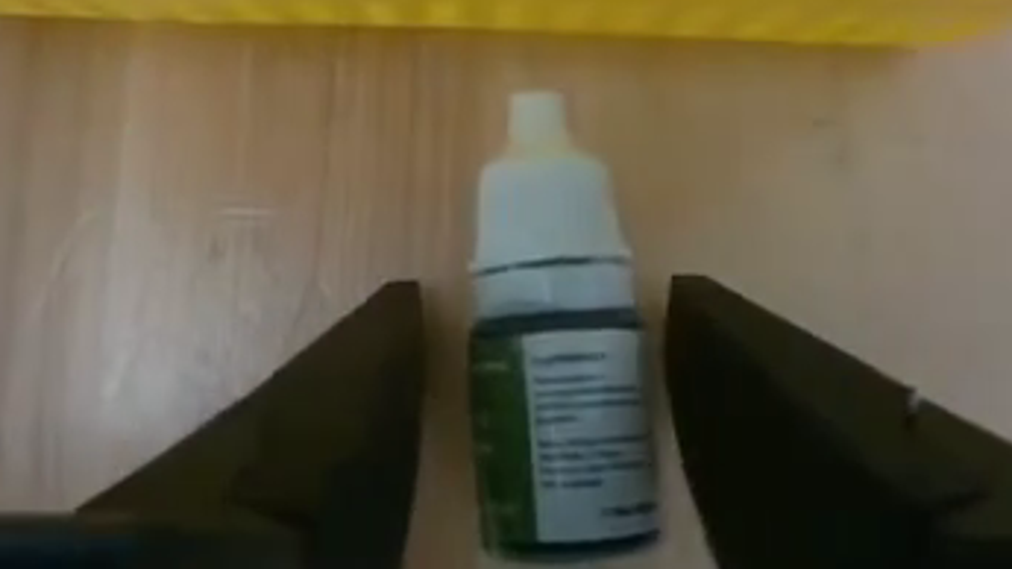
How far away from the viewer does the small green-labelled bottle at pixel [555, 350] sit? 9.8 centimetres
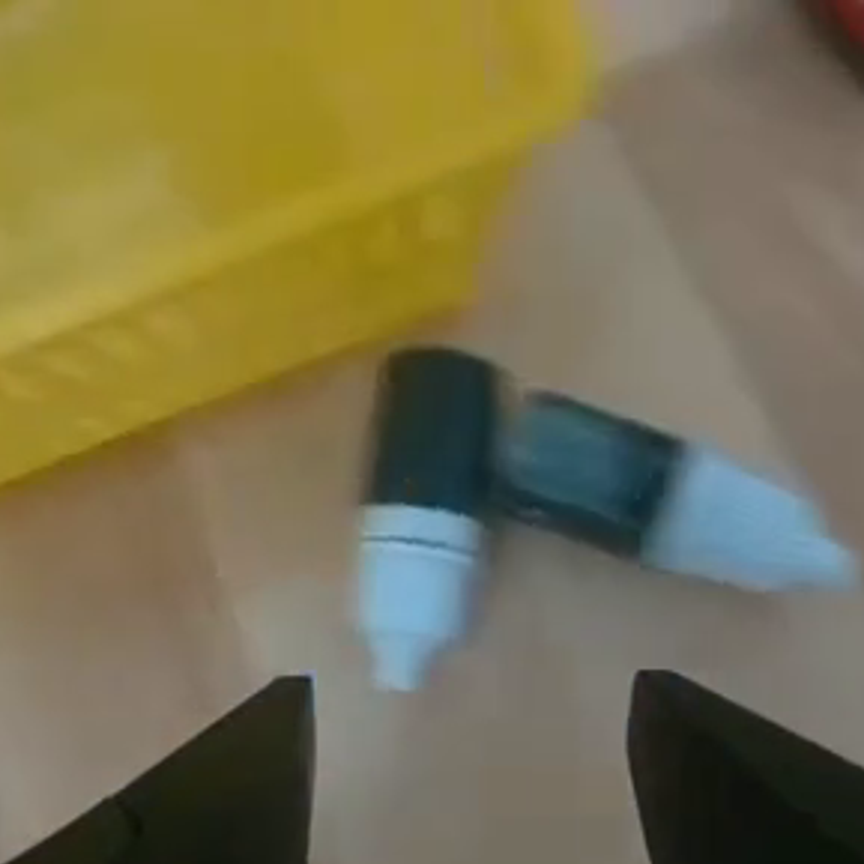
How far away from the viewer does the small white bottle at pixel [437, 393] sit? 13.9 centimetres
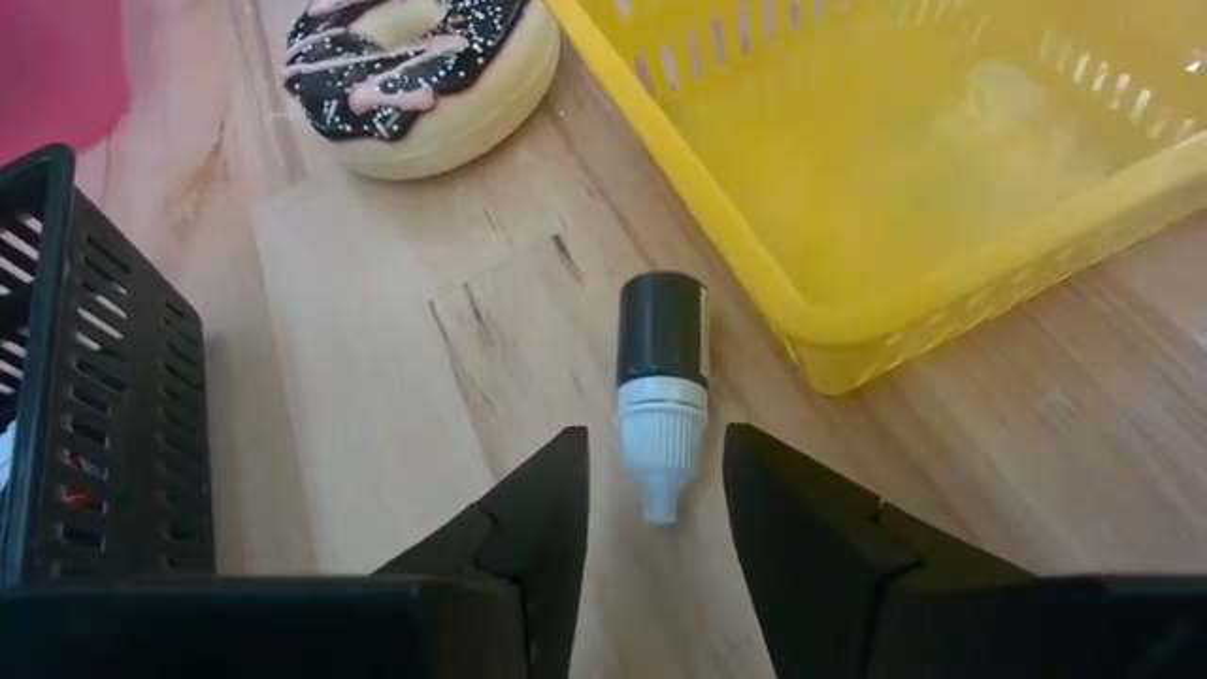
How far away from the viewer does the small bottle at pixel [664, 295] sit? 12.4 centimetres
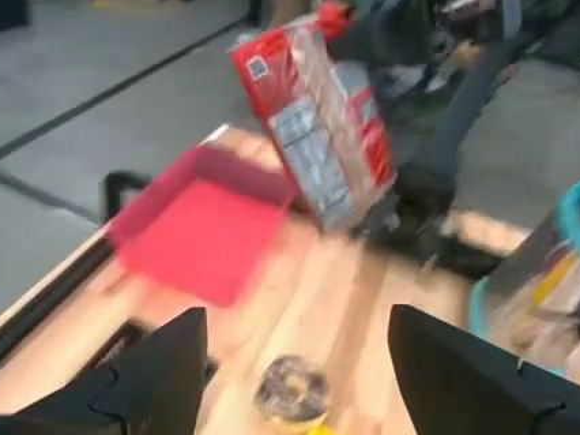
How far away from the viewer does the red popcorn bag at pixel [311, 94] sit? 35.7 centimetres
